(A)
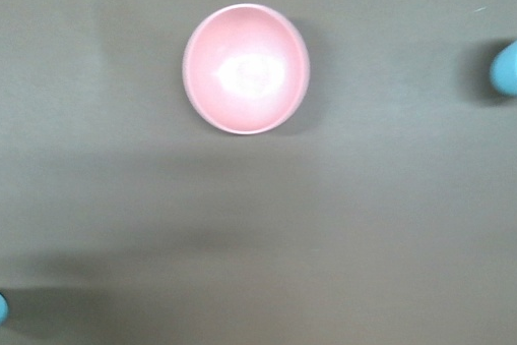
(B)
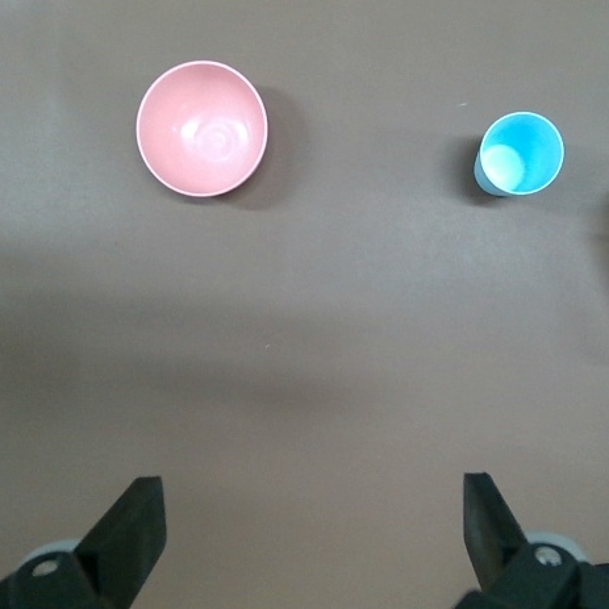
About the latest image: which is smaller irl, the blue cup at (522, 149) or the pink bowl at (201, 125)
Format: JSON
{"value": "blue cup"}
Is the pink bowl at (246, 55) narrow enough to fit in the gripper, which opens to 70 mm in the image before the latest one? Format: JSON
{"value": false}
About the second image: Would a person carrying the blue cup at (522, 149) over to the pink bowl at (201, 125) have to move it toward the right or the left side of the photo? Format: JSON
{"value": "left"}
